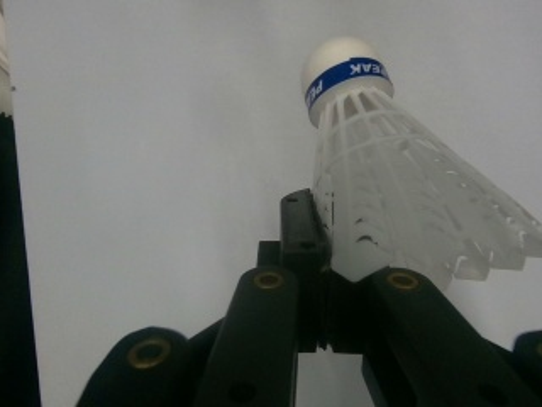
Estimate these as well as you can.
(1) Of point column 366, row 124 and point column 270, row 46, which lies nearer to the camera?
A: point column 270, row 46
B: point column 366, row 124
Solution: B
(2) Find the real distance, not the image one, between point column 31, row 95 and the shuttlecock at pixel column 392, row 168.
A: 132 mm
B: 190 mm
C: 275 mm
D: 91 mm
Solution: B
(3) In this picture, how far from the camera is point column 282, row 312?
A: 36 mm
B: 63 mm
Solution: B
